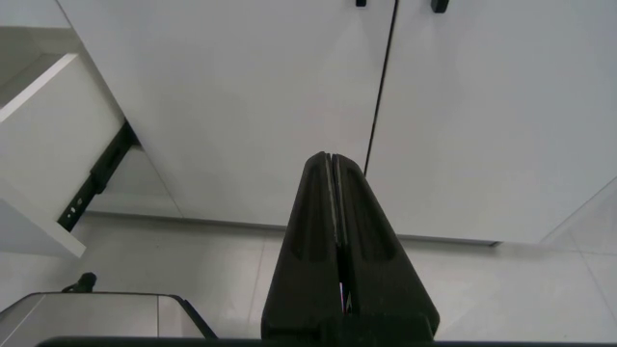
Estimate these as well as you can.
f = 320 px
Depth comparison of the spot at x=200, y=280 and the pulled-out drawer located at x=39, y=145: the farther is the spot at x=200, y=280.
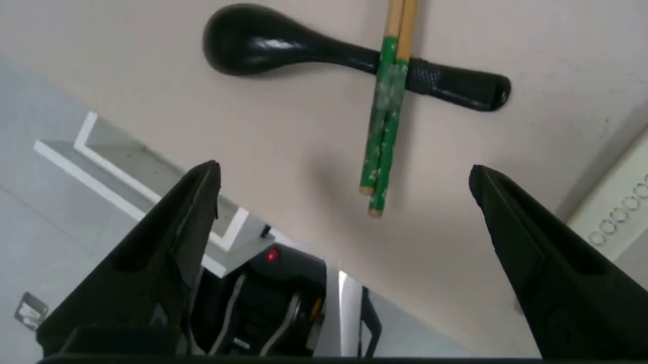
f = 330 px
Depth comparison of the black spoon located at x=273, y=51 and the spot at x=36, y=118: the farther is the spot at x=36, y=118.
